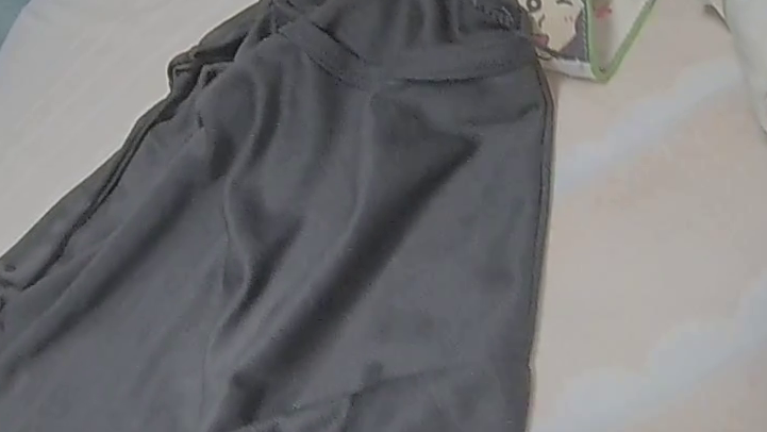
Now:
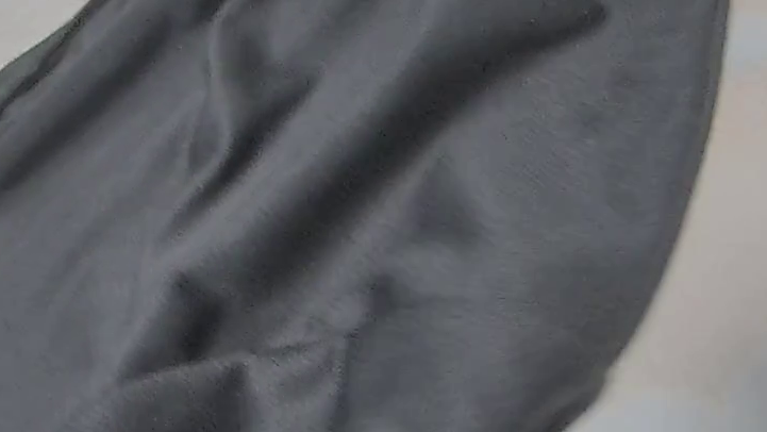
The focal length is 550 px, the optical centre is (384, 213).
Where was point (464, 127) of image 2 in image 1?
[395, 251]
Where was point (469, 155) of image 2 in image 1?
[405, 266]
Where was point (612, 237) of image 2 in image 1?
[481, 320]
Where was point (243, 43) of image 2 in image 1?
[246, 201]
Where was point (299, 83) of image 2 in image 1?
[290, 225]
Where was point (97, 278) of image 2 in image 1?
[174, 374]
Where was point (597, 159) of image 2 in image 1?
[474, 267]
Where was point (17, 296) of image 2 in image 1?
[115, 393]
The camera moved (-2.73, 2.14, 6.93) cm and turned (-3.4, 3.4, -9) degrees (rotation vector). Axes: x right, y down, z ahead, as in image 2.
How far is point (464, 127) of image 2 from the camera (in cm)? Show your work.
In image 1: (395, 251)
Lens distortion: small
Corrected for the turn = (395, 251) rotated by (3.4, -3.4, 9) degrees = (359, 217)
Shift in x = 359 - 464 = -105 px
Pixels from centre = 359 - 384 = -25 px
Depth = (focal length × move right - pixels from centre × move ahead) / shift = (550 × (-2.73) - (-25) × 6.93) / (-105) = (-1501.5 - (-173.25)) / (-105) = -1328.25 / (-105) = 12.7 cm
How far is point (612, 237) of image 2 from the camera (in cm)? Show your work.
In image 1: (481, 320)
Lens distortion: too large to triangulate
Depth ≈ 9.7 cm
